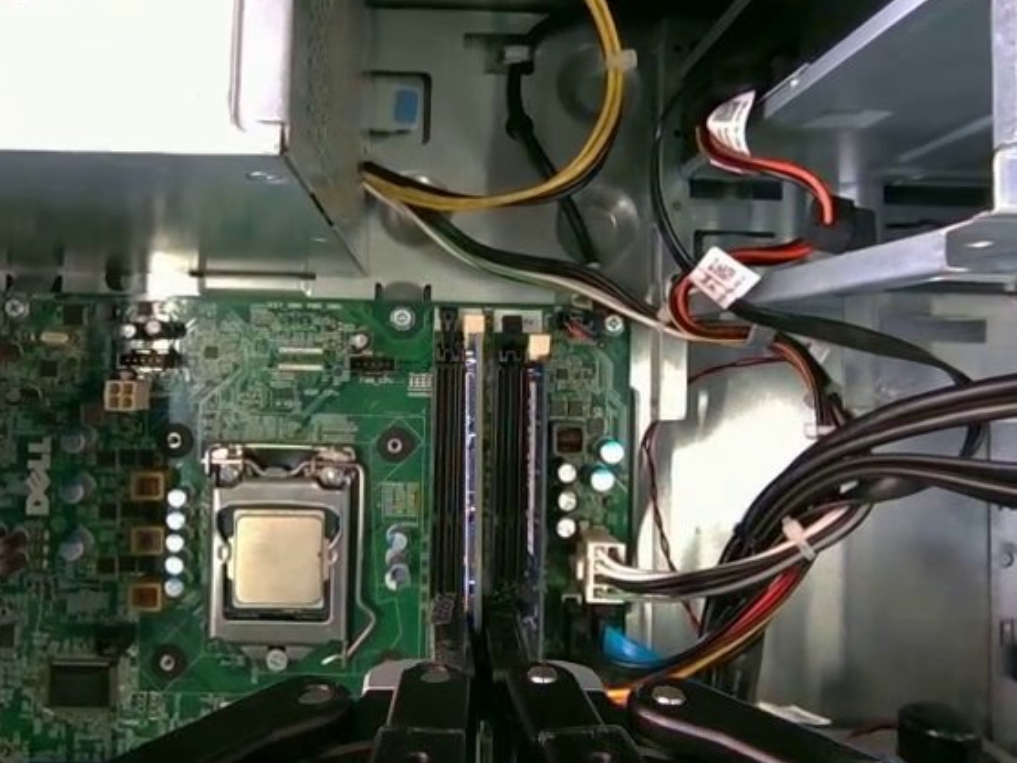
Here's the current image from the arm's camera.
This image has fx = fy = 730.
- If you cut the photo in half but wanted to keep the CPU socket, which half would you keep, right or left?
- Left.
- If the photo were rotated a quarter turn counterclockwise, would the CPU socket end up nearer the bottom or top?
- Bottom.
